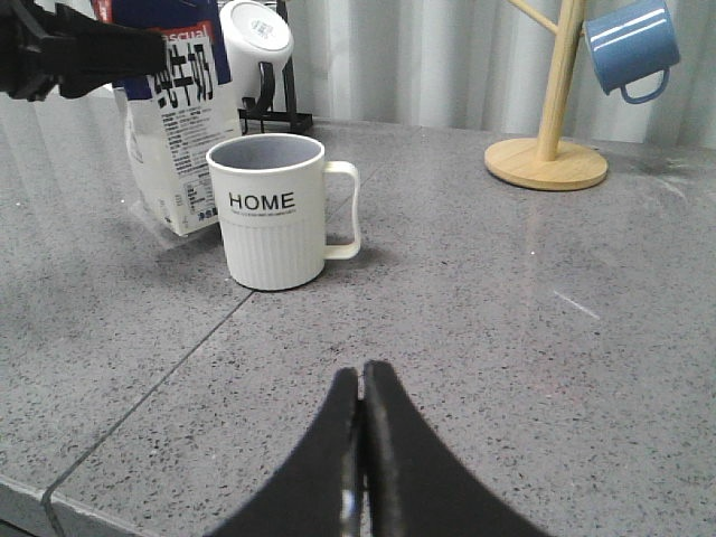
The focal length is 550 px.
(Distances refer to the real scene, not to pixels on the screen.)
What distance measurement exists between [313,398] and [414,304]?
112 millimetres

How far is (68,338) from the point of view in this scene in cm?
36.5

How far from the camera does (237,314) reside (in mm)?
383

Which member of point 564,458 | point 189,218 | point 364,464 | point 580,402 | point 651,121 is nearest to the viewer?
point 364,464

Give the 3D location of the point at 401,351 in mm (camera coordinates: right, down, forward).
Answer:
(29, 60, 345)

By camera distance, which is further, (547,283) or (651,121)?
(651,121)

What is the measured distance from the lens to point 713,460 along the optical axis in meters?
0.269

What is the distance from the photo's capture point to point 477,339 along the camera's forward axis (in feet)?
1.162

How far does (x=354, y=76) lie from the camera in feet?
2.555

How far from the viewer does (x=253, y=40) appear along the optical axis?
0.594 m

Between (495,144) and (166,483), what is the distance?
517 mm

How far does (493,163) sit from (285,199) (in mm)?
306

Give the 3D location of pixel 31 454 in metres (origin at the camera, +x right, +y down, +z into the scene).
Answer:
(-0.164, 0.101, 0.282)

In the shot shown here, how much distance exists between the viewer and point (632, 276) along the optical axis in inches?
16.36

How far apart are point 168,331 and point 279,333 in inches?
2.93

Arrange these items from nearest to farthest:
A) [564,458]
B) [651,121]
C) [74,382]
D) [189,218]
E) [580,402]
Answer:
[564,458] < [580,402] < [74,382] < [189,218] < [651,121]

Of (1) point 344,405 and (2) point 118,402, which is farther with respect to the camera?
(2) point 118,402

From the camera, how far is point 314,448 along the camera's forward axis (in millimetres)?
81

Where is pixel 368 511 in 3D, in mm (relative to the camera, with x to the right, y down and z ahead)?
(2, 44, 94)

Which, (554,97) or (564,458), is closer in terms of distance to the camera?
(564,458)

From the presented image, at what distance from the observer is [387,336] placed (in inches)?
14.11

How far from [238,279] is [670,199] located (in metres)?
0.415

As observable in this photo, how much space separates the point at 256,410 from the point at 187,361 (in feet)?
0.212
